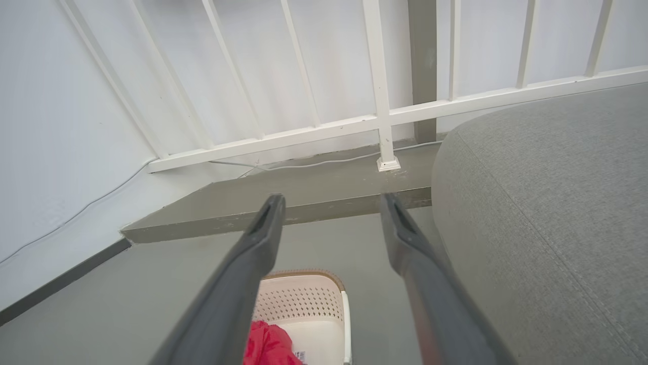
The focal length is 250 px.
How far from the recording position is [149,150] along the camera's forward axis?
898 mm

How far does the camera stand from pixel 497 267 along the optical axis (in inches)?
11.20

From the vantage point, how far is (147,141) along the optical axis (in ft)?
2.900

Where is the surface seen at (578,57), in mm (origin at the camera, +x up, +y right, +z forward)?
(374, 760, 696)

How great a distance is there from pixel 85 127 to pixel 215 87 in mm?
445

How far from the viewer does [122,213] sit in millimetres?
911

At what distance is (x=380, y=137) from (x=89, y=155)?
37.67 inches

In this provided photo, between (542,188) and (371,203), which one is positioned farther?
(371,203)

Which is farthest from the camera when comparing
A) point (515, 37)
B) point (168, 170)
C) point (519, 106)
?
point (168, 170)

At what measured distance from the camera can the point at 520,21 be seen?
0.746 m

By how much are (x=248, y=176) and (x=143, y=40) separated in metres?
0.577

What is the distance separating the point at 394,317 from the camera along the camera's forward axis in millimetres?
510

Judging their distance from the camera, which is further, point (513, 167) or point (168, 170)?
point (168, 170)

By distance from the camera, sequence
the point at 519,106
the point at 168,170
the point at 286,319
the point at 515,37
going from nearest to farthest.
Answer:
the point at 519,106
the point at 286,319
the point at 515,37
the point at 168,170

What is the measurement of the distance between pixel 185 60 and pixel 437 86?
934 mm

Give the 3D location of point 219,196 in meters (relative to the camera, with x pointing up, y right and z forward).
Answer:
(-0.056, -0.400, 0.963)

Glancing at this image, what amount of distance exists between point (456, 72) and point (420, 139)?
0.319 m

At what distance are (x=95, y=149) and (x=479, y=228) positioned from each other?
3.562ft

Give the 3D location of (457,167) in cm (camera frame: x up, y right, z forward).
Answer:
(2.4, 22.0, 40.4)

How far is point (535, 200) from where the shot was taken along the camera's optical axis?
265 millimetres

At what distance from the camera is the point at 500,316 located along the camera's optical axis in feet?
0.903

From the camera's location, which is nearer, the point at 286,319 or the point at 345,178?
the point at 286,319

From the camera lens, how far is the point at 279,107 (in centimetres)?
101.5
